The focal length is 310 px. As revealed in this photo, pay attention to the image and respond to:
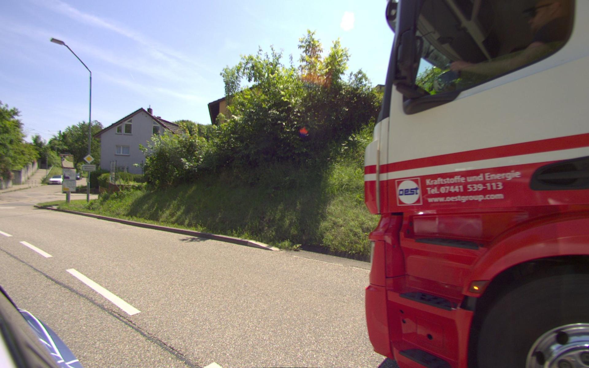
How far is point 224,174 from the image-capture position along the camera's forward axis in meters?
12.9

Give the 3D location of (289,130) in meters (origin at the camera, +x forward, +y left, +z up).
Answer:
(10.83, 0.02, 1.81)

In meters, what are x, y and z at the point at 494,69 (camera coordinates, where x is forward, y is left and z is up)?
(1.87, -1.25, 0.67)

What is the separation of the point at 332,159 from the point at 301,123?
1561 mm

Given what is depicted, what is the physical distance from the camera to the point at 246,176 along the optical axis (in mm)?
11784

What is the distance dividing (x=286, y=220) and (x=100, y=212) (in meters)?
10.4

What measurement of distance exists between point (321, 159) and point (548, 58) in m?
8.76

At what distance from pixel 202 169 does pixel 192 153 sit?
1.41m

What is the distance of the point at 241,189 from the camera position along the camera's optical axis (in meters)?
11.4

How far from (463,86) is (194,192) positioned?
12027mm

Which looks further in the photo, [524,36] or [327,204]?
[327,204]

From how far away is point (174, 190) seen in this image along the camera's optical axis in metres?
14.0

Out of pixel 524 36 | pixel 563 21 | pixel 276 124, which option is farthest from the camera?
pixel 276 124

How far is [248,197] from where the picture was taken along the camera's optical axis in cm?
1065

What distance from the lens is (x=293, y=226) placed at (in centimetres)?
816

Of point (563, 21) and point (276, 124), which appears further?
point (276, 124)

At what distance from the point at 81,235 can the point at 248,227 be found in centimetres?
491

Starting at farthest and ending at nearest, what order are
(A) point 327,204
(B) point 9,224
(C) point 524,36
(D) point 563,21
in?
(B) point 9,224 → (A) point 327,204 → (C) point 524,36 → (D) point 563,21

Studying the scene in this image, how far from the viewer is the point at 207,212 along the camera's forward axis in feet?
36.4

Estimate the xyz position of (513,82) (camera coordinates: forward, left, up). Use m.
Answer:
(1.72, -1.26, 0.55)

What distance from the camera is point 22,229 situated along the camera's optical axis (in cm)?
1040

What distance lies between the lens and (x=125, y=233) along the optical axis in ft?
30.1

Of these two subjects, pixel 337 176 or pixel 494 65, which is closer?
pixel 494 65
